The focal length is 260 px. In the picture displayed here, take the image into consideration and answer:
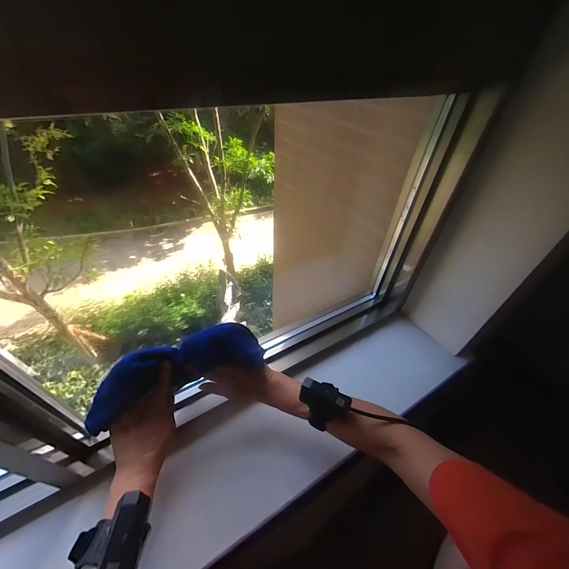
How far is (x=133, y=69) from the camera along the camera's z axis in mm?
424

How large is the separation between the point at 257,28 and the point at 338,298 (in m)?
0.779

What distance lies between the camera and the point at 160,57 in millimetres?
429

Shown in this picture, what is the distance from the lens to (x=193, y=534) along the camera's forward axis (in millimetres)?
377

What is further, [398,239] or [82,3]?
[398,239]

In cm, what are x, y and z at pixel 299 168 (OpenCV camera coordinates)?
(5.6, -42.7, 95.2)

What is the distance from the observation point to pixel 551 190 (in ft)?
1.245

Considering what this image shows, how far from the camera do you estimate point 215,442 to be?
449 millimetres

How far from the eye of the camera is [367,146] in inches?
25.10

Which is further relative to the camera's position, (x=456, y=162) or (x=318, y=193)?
(x=318, y=193)

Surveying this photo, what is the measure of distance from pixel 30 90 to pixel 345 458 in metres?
0.730

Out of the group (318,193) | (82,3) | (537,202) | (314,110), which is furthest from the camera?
(318,193)

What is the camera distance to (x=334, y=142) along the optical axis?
75.3 cm

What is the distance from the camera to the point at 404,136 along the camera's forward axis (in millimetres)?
511

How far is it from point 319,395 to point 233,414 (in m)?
0.194

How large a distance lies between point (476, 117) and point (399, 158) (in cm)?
15.7

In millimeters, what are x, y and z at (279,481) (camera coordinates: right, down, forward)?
(-8, 333, 436)

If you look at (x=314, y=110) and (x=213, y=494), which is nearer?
(x=213, y=494)

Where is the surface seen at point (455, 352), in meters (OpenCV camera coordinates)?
(0.419, 0.167, 0.633)

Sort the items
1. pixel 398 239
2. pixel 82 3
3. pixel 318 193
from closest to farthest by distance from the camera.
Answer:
pixel 82 3 → pixel 398 239 → pixel 318 193

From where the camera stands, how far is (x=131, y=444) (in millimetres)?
355

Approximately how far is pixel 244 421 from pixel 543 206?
615 mm

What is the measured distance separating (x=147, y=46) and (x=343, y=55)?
31.5cm
